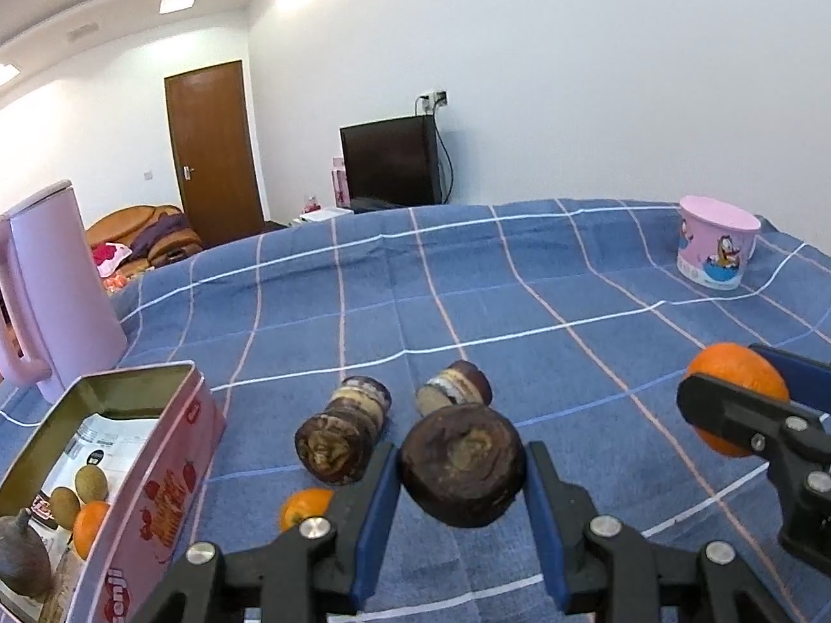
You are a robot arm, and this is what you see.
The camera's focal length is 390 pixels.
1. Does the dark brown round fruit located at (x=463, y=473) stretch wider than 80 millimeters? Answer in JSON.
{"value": false}
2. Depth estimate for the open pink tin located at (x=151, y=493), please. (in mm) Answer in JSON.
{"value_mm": 141}
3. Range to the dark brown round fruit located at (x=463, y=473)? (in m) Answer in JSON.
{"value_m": 0.106}
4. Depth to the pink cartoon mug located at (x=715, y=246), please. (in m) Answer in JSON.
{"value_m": 0.345}
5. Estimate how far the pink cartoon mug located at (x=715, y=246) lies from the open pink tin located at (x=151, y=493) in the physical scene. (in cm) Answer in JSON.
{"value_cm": 50.9}
